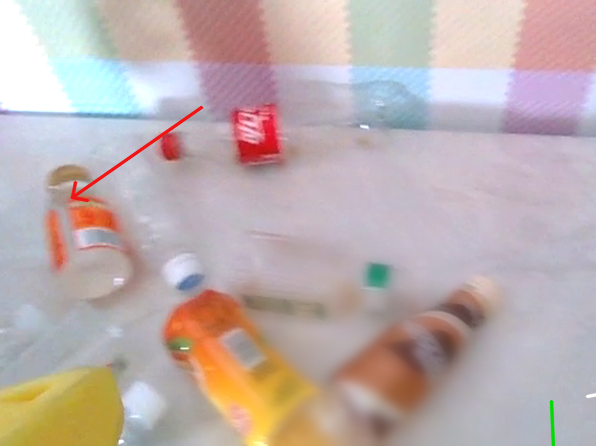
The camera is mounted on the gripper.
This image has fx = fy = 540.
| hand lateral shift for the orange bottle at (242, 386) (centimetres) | left by 9.6 |
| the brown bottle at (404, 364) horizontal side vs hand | right |
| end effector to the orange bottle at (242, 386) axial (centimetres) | 20.1 |
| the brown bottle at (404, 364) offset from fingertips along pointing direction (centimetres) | 21.6 |
